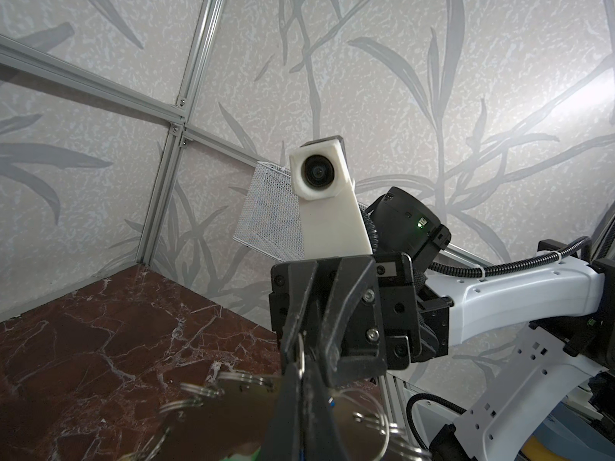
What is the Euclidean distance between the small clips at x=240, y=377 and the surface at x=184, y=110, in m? 0.701
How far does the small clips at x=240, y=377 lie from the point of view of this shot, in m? 0.105
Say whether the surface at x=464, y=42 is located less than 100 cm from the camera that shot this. Yes
